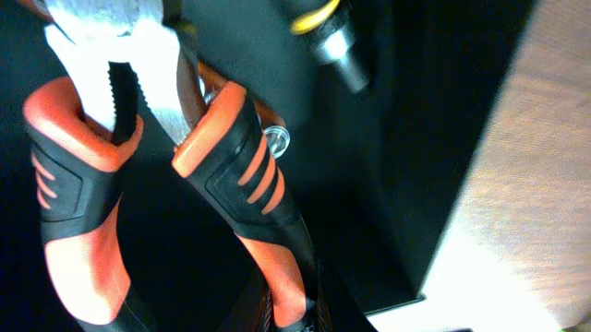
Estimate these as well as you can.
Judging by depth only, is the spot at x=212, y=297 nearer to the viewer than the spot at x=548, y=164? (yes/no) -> Yes
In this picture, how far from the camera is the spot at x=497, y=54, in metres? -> 0.094
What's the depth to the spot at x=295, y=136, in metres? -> 0.167
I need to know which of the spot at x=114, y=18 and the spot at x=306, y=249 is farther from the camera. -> spot at x=306, y=249
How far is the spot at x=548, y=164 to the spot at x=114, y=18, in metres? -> 0.324
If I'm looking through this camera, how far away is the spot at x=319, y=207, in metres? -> 0.199
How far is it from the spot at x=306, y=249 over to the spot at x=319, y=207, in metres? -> 0.128
